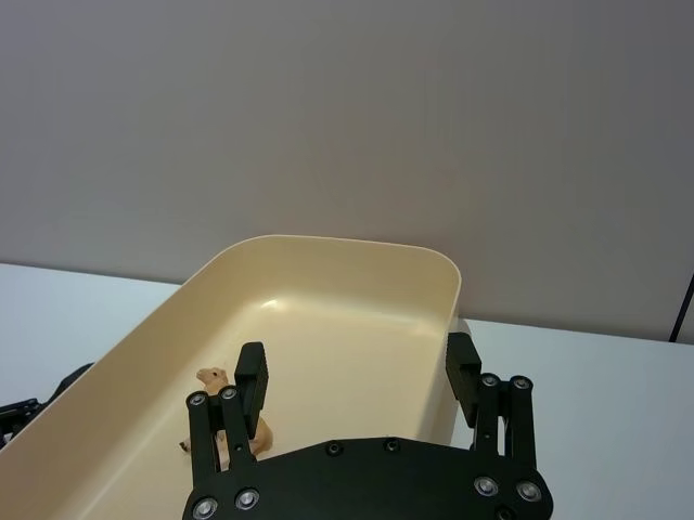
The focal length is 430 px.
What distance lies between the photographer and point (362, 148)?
351 mm

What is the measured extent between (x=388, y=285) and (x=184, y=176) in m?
0.24

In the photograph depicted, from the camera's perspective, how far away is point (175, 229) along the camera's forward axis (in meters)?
0.49

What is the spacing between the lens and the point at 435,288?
38.3cm

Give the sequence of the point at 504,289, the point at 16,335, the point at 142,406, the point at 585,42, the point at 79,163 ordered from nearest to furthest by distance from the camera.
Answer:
the point at 585,42, the point at 142,406, the point at 504,289, the point at 79,163, the point at 16,335

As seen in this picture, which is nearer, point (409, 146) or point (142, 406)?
point (409, 146)

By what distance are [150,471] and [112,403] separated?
0.06 metres

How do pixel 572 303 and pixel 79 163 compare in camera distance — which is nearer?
pixel 572 303

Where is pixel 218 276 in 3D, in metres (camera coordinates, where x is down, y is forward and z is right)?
(0.017, 0.431, -0.128)

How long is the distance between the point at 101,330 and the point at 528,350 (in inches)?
18.24

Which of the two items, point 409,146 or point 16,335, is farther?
point 16,335

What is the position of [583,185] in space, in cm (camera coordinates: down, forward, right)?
(-5.4, 30.8, 17.3)

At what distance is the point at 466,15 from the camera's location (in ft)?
0.88

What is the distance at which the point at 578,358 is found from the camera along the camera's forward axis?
359 millimetres

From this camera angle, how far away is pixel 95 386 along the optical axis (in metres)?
0.33

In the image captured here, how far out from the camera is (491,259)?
375mm

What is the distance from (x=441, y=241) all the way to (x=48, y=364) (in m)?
0.44

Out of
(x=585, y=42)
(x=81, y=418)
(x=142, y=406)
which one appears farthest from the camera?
(x=142, y=406)

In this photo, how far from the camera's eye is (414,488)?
102 millimetres

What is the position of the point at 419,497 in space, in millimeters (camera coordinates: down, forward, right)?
(56, 100, 17)

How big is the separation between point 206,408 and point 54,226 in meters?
0.56

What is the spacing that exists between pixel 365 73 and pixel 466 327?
24.5cm

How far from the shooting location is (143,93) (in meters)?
0.39
